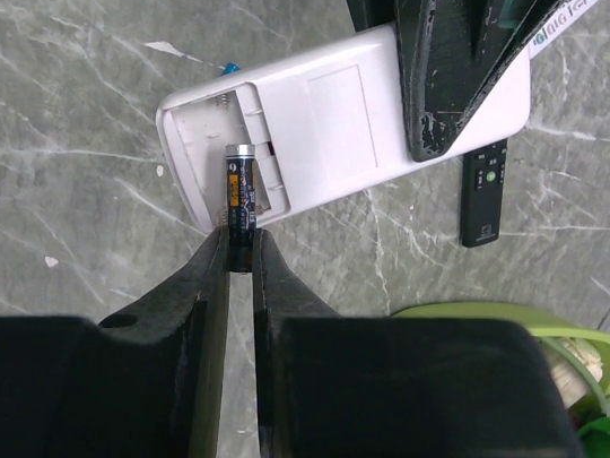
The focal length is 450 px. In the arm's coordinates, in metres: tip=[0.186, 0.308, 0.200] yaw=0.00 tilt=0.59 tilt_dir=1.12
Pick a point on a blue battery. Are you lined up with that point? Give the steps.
Blue battery: pixel (241, 204)
Where the gripper would land: (179, 122)
Gap right in the picture ≈ -0.001 m
Gap up in the picture ≈ 0.014 m (measured parallel to the ground, though from here the point appears below the landing spot)
Picture right, in the arm's axes = (cos(yaw), sin(yaw)) = (cos(0.00), sin(0.00)) = (1.000, 0.000)
Picture up, in the arm's axes = (-sin(yaw), cos(yaw)) = (0.000, 1.000)
Move = gap right × picture right + gap up × picture up = -0.001 × (1.000, 0.000) + 0.014 × (0.000, 1.000) = (-0.001, 0.014) m
Goal = tip + move = (0.186, 0.308) + (-0.001, 0.014) = (0.185, 0.322) m
Length of the move = √((-0.001)² + 0.014²) = 0.014 m
Lined up (within 0.02 m)? 0.014 < 0.02, so yes
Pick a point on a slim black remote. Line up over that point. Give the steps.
Slim black remote: pixel (484, 192)
Where the gripper would land: (179, 122)
Gap right in the picture ≈ 0.270 m
Gap up in the picture ≈ -0.079 m
Picture right, in the arm's axes = (cos(yaw), sin(yaw)) = (cos(0.00), sin(0.00)) = (1.000, 0.000)
Picture up, in the arm's axes = (-sin(yaw), cos(yaw)) = (0.000, 1.000)
Move = gap right × picture right + gap up × picture up = 0.270 × (1.000, 0.000) + (-0.079) × (0.000, 1.000) = (0.270, -0.079) m
Goal = tip + move = (0.186, 0.308) + (0.270, -0.079) = (0.456, 0.229) m
Length of the move = √(0.270² + (-0.079)²) = 0.281 m
Lined up already (within 0.02 m)? 0.281 ≥ 0.02, so no
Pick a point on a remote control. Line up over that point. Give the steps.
Remote control: pixel (340, 130)
Where the gripper would land: (179, 122)
Gap right in the picture ≈ 0.036 m
Gap up in the picture ≈ 0.033 m
Picture right, in the arm's axes = (cos(yaw), sin(yaw)) = (cos(0.00), sin(0.00)) = (1.000, 0.000)
Picture up, in the arm's axes = (-sin(yaw), cos(yaw)) = (0.000, 1.000)
Move = gap right × picture right + gap up × picture up = 0.036 × (1.000, 0.000) + 0.033 × (0.000, 1.000) = (0.036, 0.033) m
Goal = tip + move = (0.186, 0.308) + (0.036, 0.033) = (0.222, 0.341) m
Length of the move = √(0.036² + 0.033²) = 0.049 m
Lined up already (within 0.02 m)? 0.049 ≥ 0.02, so no
